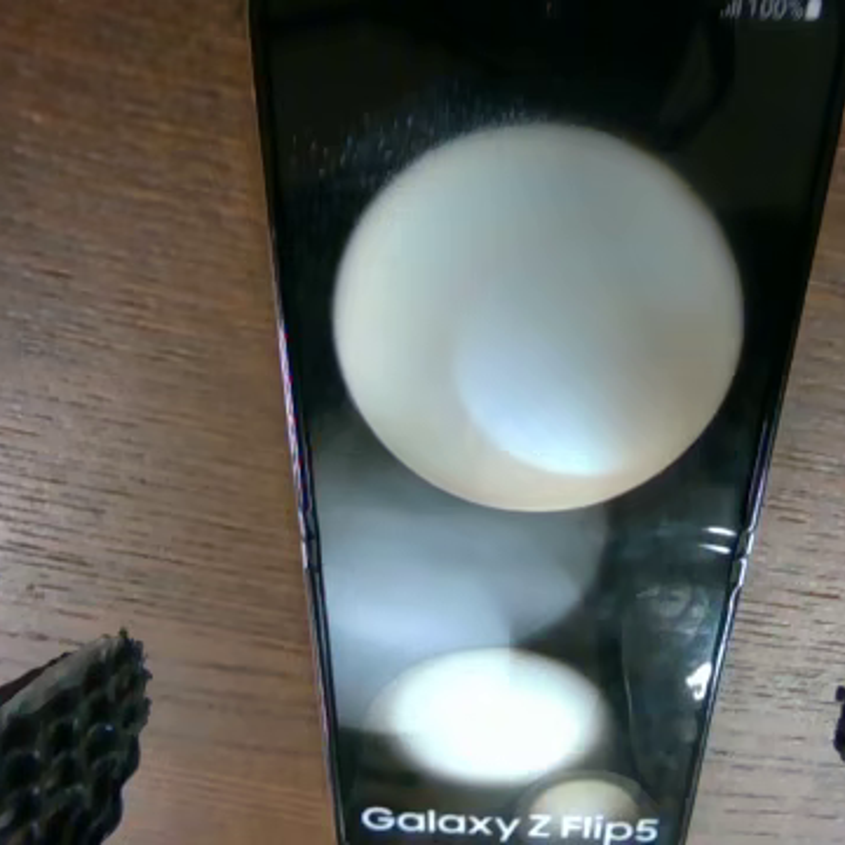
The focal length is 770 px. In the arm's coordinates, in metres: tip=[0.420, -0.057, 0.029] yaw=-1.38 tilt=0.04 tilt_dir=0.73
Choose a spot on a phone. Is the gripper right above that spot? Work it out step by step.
Phone: pixel (526, 571)
Spot straight below the gripper: (509, 558)
Error right in the image ≈ 0.003 m
Error up in the image ≈ -0.003 m
Image right, in the arm's axes = (cos(yaw), sin(yaw)) = (cos(-1.38), sin(-1.38)) = (0.190, -0.982)
Image up, in the arm's axes = (-sin(yaw), cos(yaw)) = (0.982, 0.190)
Move = error right * image right + error up * image up = 0.003 * (0.190, -0.982) + (-0.003) * (0.982, 0.190) = (-0.002, -0.004) m
Target = tip + move = (0.420, -0.057) + (-0.002, -0.004) = (0.418, -0.061) m
Distance to move = sqrt((-0.002)^2 + (-0.004)^2) = 0.004 m
Lined up (within 0.02 m)? 0.004 < 0.02, so yes
